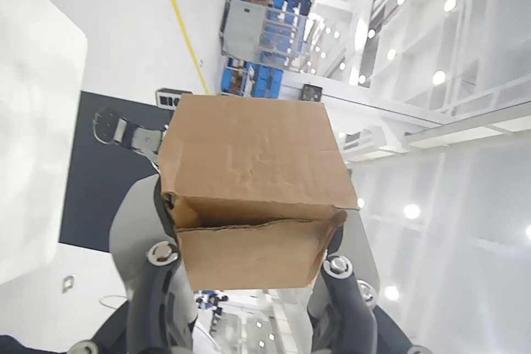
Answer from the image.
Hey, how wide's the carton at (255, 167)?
7.3 centimeters

